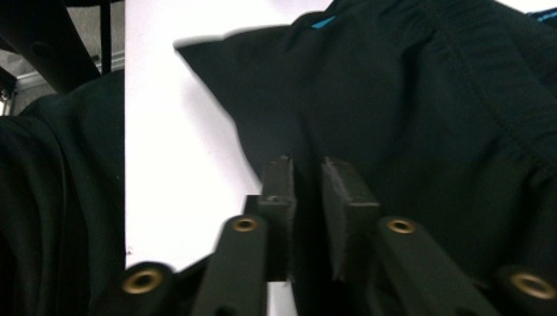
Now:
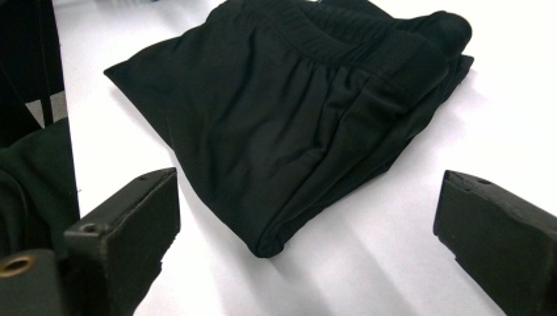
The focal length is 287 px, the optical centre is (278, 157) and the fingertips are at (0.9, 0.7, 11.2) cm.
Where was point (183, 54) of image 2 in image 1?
[299, 58]
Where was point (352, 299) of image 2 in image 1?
out of view
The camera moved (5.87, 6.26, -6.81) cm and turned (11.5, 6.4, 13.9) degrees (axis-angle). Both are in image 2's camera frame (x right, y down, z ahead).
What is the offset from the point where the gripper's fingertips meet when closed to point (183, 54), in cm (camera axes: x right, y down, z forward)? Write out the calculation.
In image 1: (299, 58)
Lens distortion: small
Without the rotation = (299, 58) rotated by (-11.5, -6.4, -13.9) degrees = (250, 120)
Shift in x = 250 - 183 = 67 px
Pixels from centre = 250 - 278 = -28 px
Depth = (focal length × move right - pixels from centre × move ahead) / shift = (287 × 5.87 - (-28) × (-6.81)) / 67 = (1684.69 - 190.68) / 67 = 1494.01 / 67 = 22.3 cm
Right of the camera = (x - centre x) × depth / focal length = (183 - 278) × 22.3 / 287 = -7.4 cm
Down from the camera = (y - centre y) × depth / focal length = (54 - 157) × 22.3 / 287 = -8.0 cm
Offset = (right, down, depth) - fingertips = (-7.4, -8.0, 22.3) - (0.9, 0.7, 11.2) = (-8.3, -8.7, 11.1) cm
Between the fingers? no
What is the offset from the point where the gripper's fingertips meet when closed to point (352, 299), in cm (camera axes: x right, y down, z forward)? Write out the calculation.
In image 1: out of view, so can't triangulate
Depth by eye ≈ 12.2 cm
Right of the camera = (x - centre x) × depth / focal length = (352 - 278) × 12.2 / 287 = 3.1 cm
Down from the camera = (y - centre y) × depth / focal length = (299 - 157) × 12.2 / 287 = 6.0 cm
Offset = (right, down, depth) - fingertips = (3.1, 6.0, 12.2) - (0.9, 0.7, 11.2) = (2.2, 5.3, 1.0) cm
Between the fingers? no
